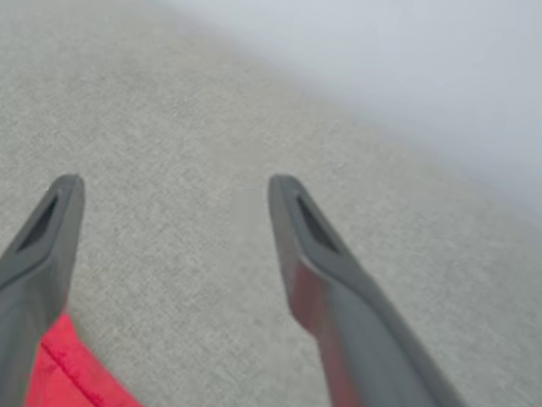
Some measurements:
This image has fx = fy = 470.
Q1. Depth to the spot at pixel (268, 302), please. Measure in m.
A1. about 0.281 metres

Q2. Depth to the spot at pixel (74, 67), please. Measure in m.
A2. about 0.373 metres

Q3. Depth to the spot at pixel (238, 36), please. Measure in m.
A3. about 0.617 metres

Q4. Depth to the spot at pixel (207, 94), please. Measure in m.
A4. about 0.393 metres

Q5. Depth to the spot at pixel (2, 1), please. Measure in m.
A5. about 0.417 metres

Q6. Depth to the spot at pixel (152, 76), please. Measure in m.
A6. about 0.388 metres

